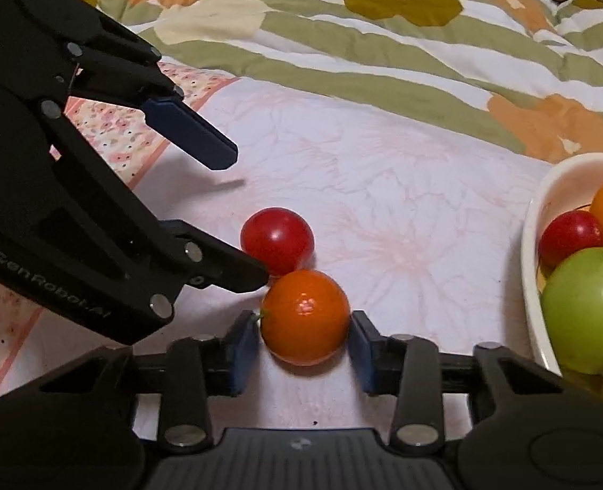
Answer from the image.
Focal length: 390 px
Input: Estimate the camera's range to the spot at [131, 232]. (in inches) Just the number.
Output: 4.1
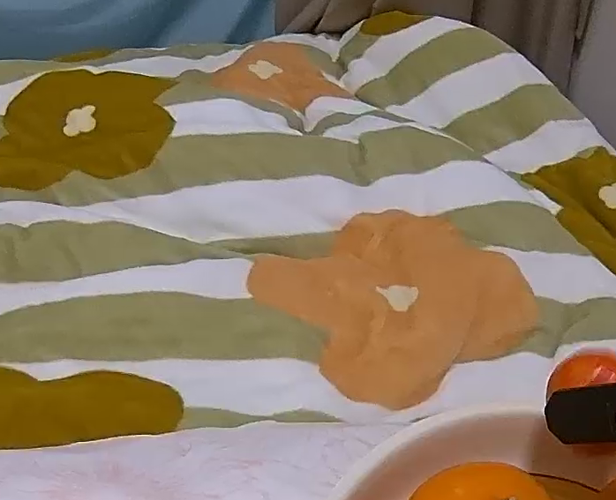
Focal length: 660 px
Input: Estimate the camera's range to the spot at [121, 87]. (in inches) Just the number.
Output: 33.1
